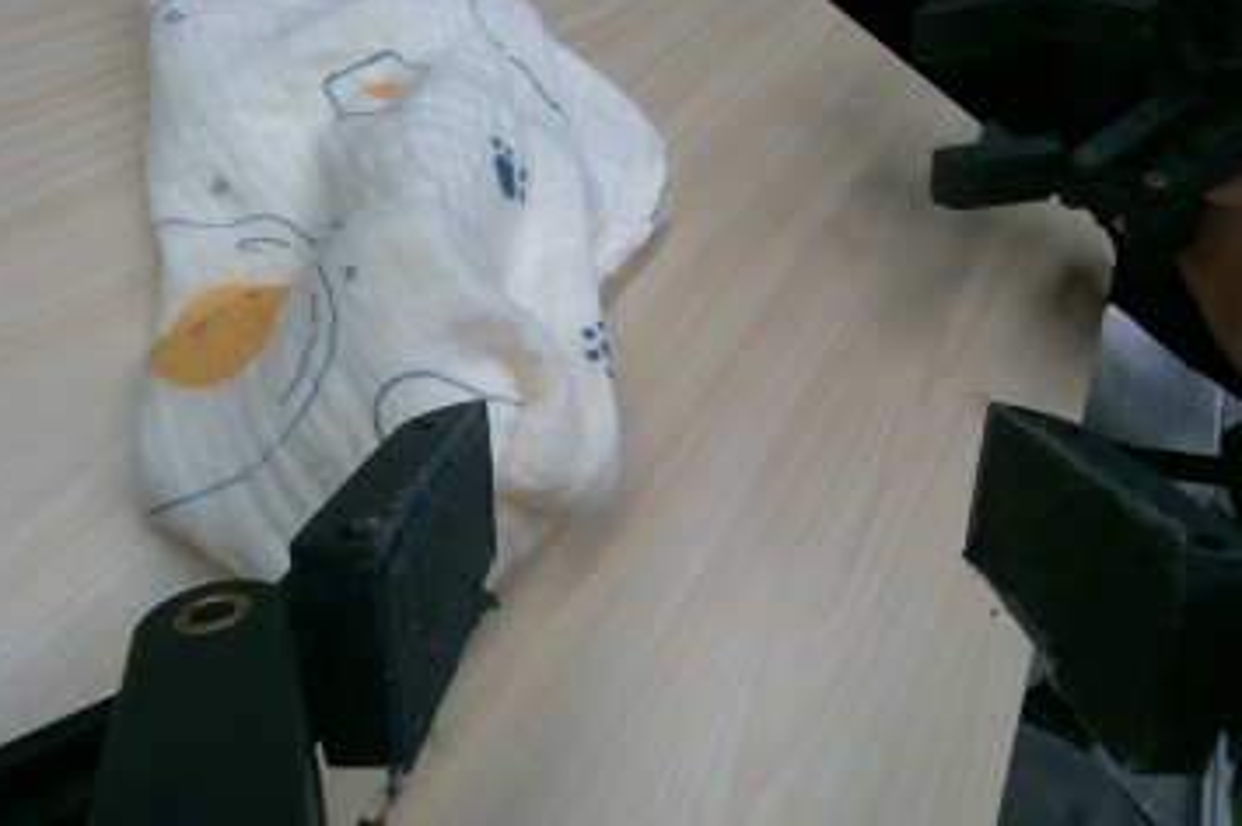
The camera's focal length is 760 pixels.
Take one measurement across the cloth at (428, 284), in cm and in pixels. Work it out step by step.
Physical size ≈ 10.6 cm
Edges: (159, 278), (599, 288)
Apparent size = √((599 - 159)² + (288 - 278)²) = 440 px
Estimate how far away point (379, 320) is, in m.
0.154
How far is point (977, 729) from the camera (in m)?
0.220
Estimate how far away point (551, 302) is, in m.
0.192
